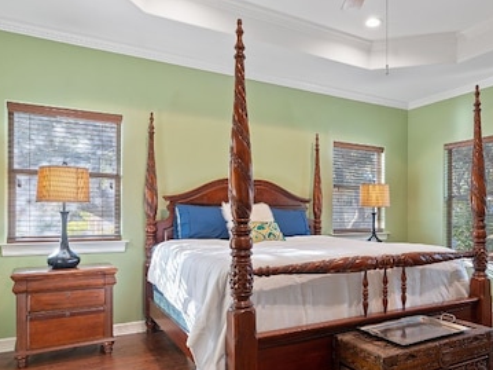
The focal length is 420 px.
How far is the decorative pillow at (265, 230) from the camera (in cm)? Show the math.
Edge pixels: (250, 236), (282, 233)
Real size ≈ 31.2 cm
Size in the image = √((282 − 250)² + (236 − 233)²) = 32 px
Distance from the camera = focal length × real size ÷ size in the image = 420 × 31.2 ÷ 32 = 409.5 cm
